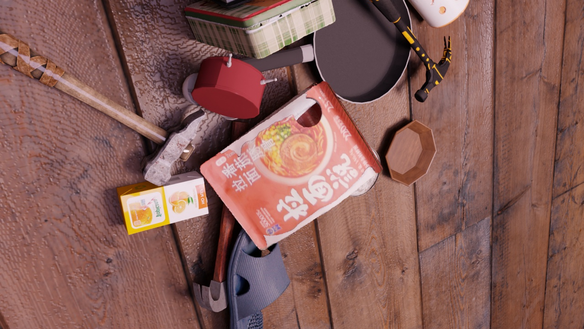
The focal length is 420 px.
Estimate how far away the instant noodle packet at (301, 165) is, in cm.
62.9
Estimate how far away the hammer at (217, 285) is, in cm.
65.6
